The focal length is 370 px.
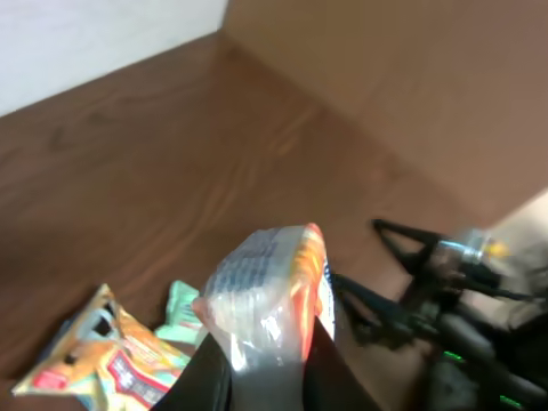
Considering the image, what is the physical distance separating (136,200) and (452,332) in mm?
439

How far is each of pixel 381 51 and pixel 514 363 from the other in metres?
0.66

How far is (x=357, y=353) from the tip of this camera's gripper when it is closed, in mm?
481

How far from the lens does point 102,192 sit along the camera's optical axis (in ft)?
1.74

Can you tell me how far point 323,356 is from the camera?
7.2 cm

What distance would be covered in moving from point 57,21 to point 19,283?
1.241 ft

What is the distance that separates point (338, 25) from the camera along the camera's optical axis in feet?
2.66

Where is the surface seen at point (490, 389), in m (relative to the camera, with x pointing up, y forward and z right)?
(-0.172, 0.352, 0.201)

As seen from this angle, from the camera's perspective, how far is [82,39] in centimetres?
58.7

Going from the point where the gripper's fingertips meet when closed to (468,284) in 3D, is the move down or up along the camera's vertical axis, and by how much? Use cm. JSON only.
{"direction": "down", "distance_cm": 3.4}

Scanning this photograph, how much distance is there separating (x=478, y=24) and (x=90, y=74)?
28.20 inches

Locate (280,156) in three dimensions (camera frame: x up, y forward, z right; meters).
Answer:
(0.096, 0.736, 0.011)

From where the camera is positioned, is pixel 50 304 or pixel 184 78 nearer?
pixel 50 304

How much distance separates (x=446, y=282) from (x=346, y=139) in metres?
0.57

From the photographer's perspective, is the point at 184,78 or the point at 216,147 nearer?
the point at 216,147

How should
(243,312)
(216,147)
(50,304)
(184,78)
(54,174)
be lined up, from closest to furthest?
1. (243,312)
2. (50,304)
3. (54,174)
4. (216,147)
5. (184,78)

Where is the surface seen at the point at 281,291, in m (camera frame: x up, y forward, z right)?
(-0.017, 0.073, 0.001)

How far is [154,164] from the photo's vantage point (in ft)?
1.96

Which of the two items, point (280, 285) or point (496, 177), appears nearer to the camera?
point (280, 285)

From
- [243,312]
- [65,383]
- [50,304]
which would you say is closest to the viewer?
[243,312]

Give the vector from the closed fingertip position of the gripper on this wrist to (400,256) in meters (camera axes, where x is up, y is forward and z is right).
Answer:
(-0.026, 0.352, 0.154)

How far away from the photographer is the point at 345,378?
6.5 cm

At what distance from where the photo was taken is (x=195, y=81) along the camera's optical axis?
779 mm

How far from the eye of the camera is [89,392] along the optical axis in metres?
0.35

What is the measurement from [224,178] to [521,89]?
58.6cm

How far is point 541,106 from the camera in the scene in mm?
719

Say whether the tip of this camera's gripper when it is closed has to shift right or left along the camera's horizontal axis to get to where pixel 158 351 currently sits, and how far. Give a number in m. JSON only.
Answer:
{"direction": "left", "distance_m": 0.127}
